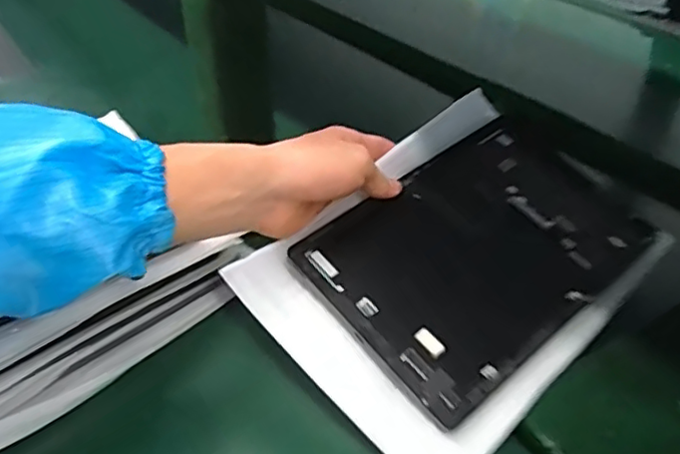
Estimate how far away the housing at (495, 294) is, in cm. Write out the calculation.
Edge pixels: (365, 343), (567, 162)
Actual size ≈ 19.6 cm
Size in pixels = √((567 − 365)² + (343 − 162)²) = 271 px
Focal length ≈ 610 px
Depth = focal length × actual size ÷ size in pixels = 610 × 19.6 ÷ 271 = 44.1 cm
